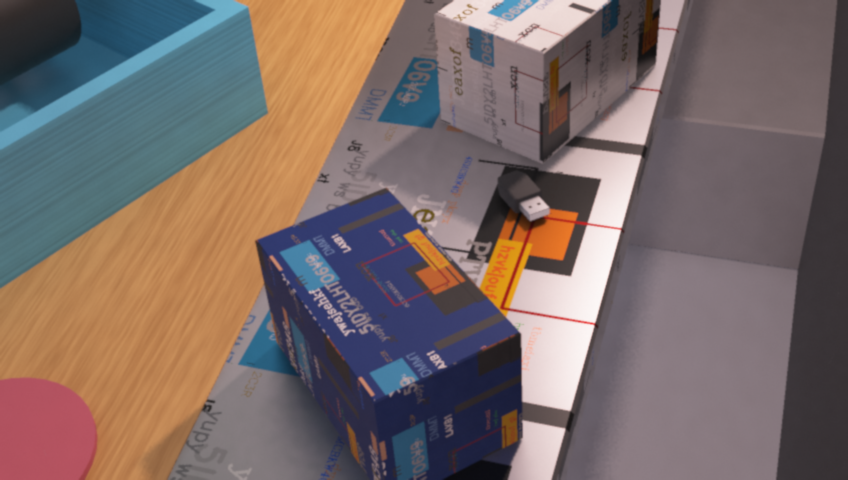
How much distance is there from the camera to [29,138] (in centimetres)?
58.8

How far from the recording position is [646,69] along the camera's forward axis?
723mm

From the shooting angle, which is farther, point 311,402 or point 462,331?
point 311,402

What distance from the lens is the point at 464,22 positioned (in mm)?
642

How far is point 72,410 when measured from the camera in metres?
0.538

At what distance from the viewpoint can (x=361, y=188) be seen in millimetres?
658

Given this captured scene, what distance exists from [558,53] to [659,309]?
44.47 inches

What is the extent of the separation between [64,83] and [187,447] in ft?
1.078

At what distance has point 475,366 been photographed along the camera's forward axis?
0.467 meters

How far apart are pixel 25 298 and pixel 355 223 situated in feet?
0.644

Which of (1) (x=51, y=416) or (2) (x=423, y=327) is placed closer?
(2) (x=423, y=327)

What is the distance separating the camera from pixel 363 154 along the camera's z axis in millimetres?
682

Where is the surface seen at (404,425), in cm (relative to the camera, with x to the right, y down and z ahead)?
(-0.8, 7.5, 46.5)

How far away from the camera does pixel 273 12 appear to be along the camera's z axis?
0.812m

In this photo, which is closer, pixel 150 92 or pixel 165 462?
pixel 165 462

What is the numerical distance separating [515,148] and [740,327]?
1.089 meters

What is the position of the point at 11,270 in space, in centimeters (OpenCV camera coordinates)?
(-21.9, 1.6, 61.2)
